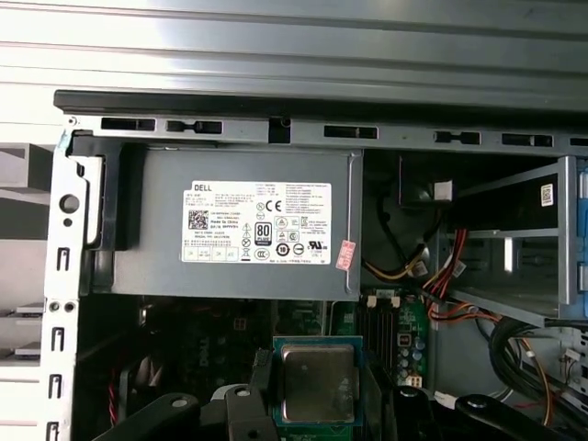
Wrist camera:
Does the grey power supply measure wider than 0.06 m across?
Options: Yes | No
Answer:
Yes
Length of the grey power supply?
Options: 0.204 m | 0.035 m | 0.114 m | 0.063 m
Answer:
0.114 m
